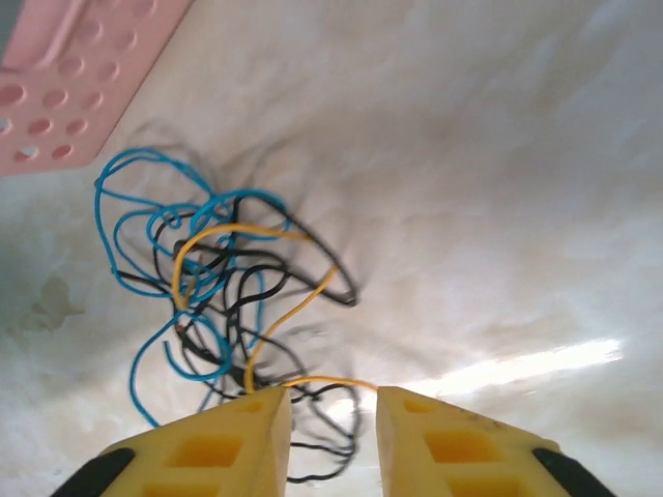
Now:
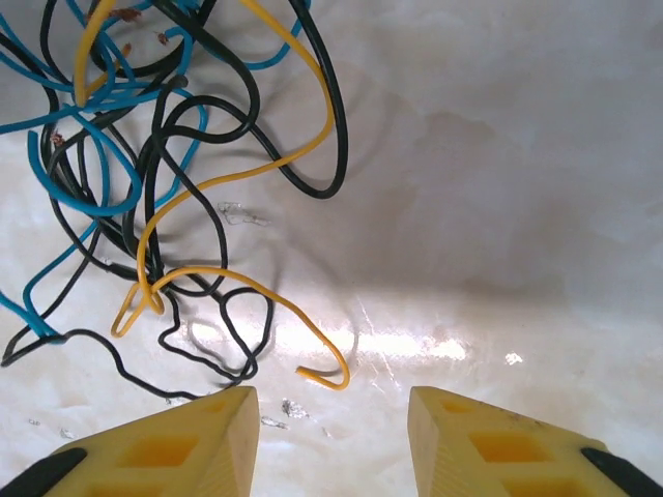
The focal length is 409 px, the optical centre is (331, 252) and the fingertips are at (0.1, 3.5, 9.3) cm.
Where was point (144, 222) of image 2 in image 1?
[244, 357]
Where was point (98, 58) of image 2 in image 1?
[187, 271]
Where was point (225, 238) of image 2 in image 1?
[295, 354]
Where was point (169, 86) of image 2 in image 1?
[231, 270]
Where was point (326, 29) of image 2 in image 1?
[311, 197]
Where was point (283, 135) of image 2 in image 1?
[312, 269]
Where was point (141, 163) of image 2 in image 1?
[232, 324]
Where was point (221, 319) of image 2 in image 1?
[321, 412]
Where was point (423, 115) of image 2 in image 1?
[398, 223]
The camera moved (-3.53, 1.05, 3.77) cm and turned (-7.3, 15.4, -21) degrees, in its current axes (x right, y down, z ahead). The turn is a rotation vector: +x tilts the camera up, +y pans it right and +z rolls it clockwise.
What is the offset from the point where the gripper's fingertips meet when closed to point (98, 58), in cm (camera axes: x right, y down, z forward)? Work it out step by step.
Match in image 1: (187, 271)
Lens distortion: small
Without the rotation = (187, 271) rotated by (7.3, -15.4, 21) degrees = (60, 135)
Disparity in y = 135 - 58 = 77 px
Pixels from centre = 135 - 252 = -117 px
Depth = (focal length * move down - pixels from centre * move ahead) / disparity = (409 * 1.05 - (-117) * 3.77) / 77 = (429.45 - (-441.09)) / 77 = 870.54 / 77 = 11.3 cm
Right of the camera ≈ -6.5 cm
Down from the camera ≈ -5.5 cm
From the fingertips = (right, down, depth) - fingertips = (-6.5, -5.5, 11.3) - (0.1, 3.5, 9.3) = (-6.6, -9.0, 2.0) cm
If I closed now, would that point be between the fingertips? no
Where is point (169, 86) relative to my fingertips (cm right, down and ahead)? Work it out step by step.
Match in image 1: (231, 270)
Lens distortion: small
Without the rotation = (231, 270) rotated by (7.3, -15.4, 21) degrees = (114, 154)
Disparity in y = 154 - 86 = 68 px
Pixels from centre = 154 - 252 = -98 px
Depth = (focal length * move down - pixels from centre * move ahead) / disparity = (409 * 1.05 - (-98) * 3.77) / 68 = (429.45 - (-369.46)) / 68 = 798.91 / 68 = 11.7 cm
Right of the camera = (x - centre x) * depth / focal length = (169 - 331) * 11.7 / 409 = -4.6 cm
Down from the camera = (y - centre y) * depth / focal length = (86 - 252) * 11.7 / 409 = -4.7 cm
From the fingertips = (right, down, depth) - fingertips = (-4.6, -4.7, 11.7) - (0.1, 3.5, 9.3) = (-4.7, -8.2, 2.4) cm
If I closed now, would that point be between the fingertips? no
